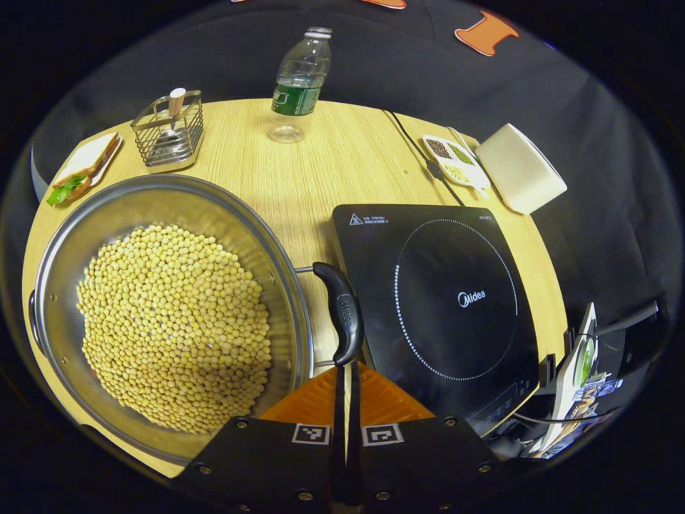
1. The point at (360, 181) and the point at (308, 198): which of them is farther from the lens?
The point at (360, 181).
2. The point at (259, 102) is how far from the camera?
0.310 meters.
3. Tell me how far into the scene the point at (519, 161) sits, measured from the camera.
0.344 meters.
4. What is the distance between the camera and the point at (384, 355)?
0.158 meters.
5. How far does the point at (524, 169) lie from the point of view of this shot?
0.338 meters.
